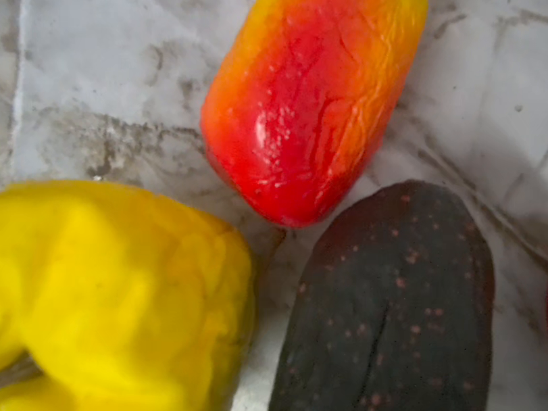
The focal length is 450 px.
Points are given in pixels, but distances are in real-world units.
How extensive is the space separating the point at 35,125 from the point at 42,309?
9.3 cm

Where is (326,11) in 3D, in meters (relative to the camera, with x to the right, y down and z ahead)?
(0.011, -0.038, 0.094)

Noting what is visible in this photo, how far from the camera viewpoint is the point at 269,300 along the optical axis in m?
0.138

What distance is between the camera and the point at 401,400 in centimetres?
7.5

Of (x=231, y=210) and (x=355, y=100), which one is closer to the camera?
(x=355, y=100)

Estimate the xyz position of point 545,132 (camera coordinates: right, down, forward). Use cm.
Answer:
(7.6, -1.9, 11.5)

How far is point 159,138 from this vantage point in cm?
14.9

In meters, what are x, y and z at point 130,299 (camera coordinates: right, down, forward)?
(-0.023, 0.014, 0.083)

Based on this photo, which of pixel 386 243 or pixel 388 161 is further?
pixel 388 161

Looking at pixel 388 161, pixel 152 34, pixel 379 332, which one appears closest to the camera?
pixel 379 332

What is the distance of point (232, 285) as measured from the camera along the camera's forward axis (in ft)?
0.329

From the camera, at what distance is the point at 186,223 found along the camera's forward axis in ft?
0.331

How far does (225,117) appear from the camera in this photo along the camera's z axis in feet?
0.337

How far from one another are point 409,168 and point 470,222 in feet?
0.123

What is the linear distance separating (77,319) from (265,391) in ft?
0.232

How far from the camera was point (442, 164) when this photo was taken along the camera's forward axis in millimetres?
123

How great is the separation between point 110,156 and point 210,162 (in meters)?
0.032

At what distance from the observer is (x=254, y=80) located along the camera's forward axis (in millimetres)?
99

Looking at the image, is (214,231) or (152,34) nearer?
(214,231)

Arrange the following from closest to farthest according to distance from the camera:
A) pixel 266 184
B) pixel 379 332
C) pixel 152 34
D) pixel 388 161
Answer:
pixel 379 332, pixel 266 184, pixel 388 161, pixel 152 34

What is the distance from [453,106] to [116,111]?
103 mm

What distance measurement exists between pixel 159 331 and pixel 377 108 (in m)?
0.059

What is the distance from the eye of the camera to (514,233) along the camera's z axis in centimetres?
11.7
